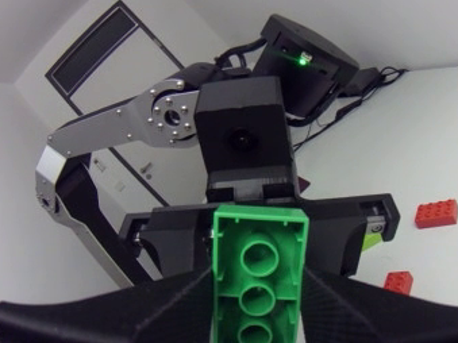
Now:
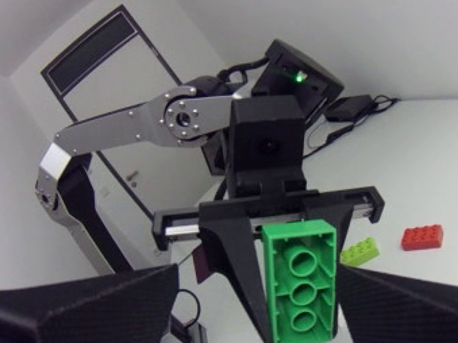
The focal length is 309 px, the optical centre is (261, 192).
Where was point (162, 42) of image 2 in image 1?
[164, 32]
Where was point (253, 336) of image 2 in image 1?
hidden
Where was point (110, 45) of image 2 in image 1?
[111, 40]
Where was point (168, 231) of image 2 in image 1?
moved
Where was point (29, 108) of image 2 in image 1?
[36, 112]
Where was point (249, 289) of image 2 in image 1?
moved
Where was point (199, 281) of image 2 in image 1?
hidden
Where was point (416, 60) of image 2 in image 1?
[420, 28]
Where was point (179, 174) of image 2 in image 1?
[192, 162]
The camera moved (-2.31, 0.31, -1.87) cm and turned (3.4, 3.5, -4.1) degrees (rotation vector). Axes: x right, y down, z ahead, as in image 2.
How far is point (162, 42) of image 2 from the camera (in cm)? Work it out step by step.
In image 1: (164, 32)
Lens distortion: too large to triangulate
Estimated depth ≈ 254.5 cm
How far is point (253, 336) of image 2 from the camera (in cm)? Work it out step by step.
In image 1: hidden, so can't triangulate
Estimated depth ≈ 49.2 cm
